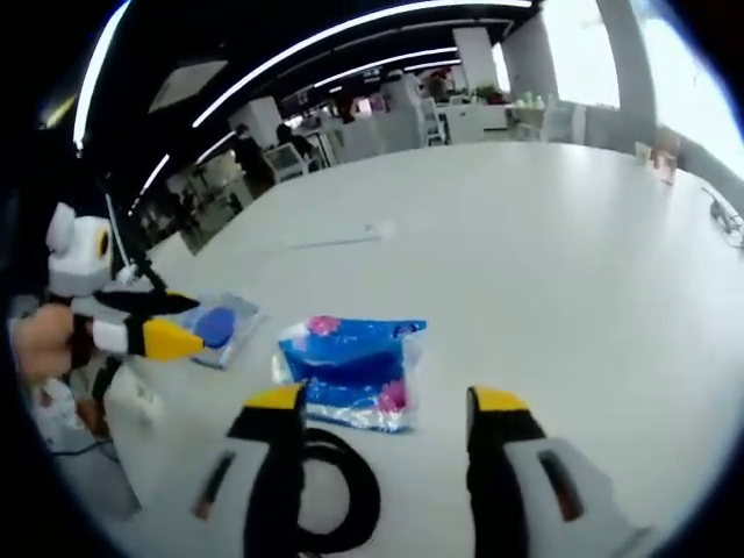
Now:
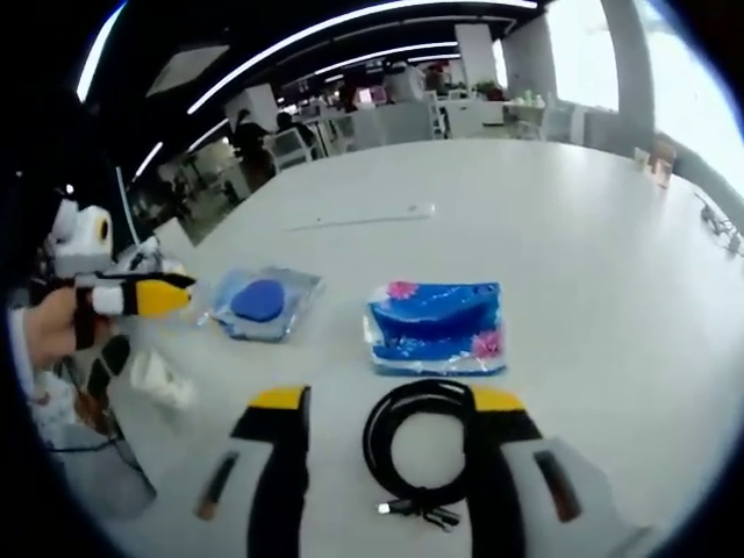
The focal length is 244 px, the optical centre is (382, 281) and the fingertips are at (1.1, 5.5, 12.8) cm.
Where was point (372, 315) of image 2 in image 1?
[282, 354]
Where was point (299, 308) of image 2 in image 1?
[237, 338]
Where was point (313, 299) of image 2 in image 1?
[251, 329]
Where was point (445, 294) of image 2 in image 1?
[366, 333]
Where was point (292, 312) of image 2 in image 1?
[229, 342]
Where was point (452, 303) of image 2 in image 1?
[363, 347]
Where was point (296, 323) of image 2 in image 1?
[232, 353]
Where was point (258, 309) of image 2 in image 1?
[210, 336]
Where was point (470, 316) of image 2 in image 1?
[376, 363]
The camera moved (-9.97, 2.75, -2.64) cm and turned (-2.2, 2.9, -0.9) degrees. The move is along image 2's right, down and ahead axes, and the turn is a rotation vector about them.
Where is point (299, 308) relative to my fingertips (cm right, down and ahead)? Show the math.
Same point in image 1: (237, 338)
Lens distortion: too large to triangulate
Depth by eye ~ 28.8 cm
Right of the camera ~ -10.3 cm
Down from the camera ~ 3.3 cm
Offset = (right, down, depth) - fingertips = (-10.3, 3.3, 28.8) - (1.1, 5.5, 12.8) = (-11.4, -2.2, 16.0) cm
Between the fingers? no
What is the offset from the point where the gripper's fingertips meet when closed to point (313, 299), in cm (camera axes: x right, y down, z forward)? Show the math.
Same point in image 1: (251, 329)
Lens distortion: too large to triangulate
Depth by eye ~ 32.0 cm
Right of the camera ~ -9.4 cm
Down from the camera ~ 2.3 cm
Offset = (right, down, depth) - fingertips = (-9.4, 2.3, 32.0) - (1.1, 5.5, 12.8) = (-10.5, -3.2, 19.2) cm
Between the fingers? no
